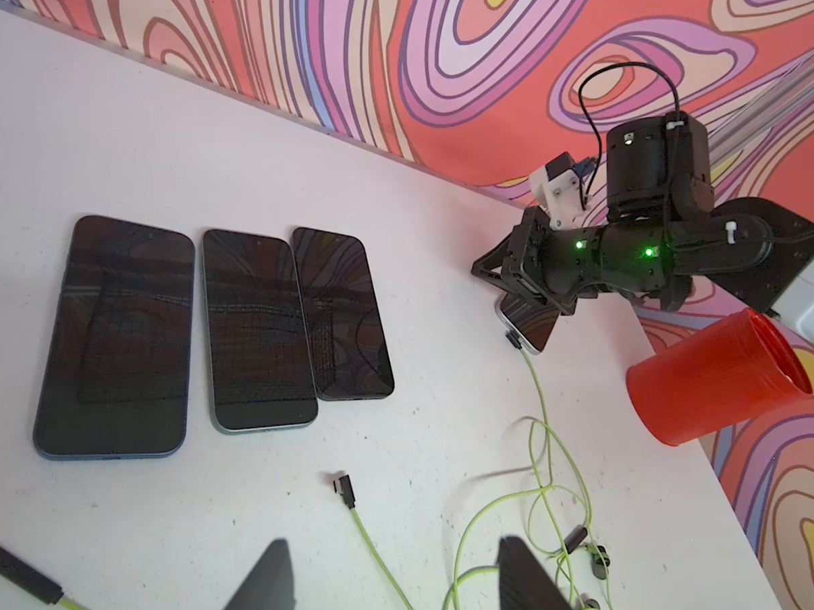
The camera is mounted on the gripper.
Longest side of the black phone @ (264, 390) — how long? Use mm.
146
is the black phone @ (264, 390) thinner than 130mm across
Yes
